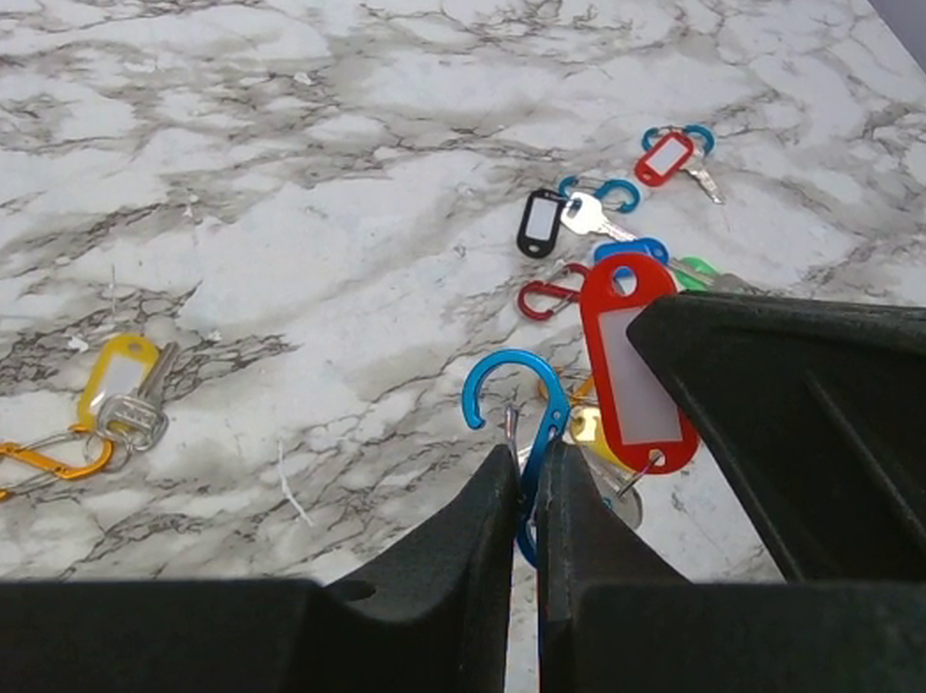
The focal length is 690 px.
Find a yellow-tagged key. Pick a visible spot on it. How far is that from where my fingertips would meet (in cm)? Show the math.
Where the fingertips would meet: at (532, 460), depth ~ 14.9 cm
Yellow-tagged key: at (126, 360), depth ~ 30.1 cm
Forward = object depth - fingertip depth = 30.1 - 14.9 = 15.2 cm
Right of the fingertips ~ -18.6 cm
Down from the fingertips ~ -2.5 cm
Total distance = sqrt(forward**2 + right**2 + down**2) = sqrt(15.2**2 + (-18.6)**2 + (-2.5)**2) = 24.2 cm
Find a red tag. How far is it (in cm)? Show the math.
Pixel: (642, 422)
Opposite edges: (621, 254), (653, 473)
Apparent span = sqrt((653 - 621)**2 + (473 - 254)**2) = 221 px
Physical span ~ 4.8 cm
Distance from the camera = focal length * physical span / apparent span = 690 * 4.8 / 221 = 15.0 cm
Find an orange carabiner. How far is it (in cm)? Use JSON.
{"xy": [52, 469], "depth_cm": 27.8}
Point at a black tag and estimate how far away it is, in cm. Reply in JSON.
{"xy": [537, 233], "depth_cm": 39.7}
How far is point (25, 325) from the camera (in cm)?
30.4
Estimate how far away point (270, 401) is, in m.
0.316
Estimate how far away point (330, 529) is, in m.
0.296
